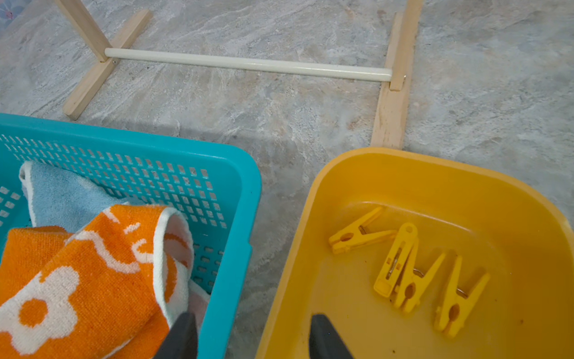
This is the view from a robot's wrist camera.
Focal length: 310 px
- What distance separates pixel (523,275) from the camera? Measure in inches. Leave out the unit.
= 9.5
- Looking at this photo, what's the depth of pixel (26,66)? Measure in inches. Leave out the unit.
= 19.7
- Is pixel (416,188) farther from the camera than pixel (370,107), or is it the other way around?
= pixel (370,107)
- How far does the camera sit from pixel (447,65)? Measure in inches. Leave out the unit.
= 14.3
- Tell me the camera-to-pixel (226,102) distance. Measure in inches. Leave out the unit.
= 15.4
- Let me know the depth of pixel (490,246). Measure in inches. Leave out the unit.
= 10.6
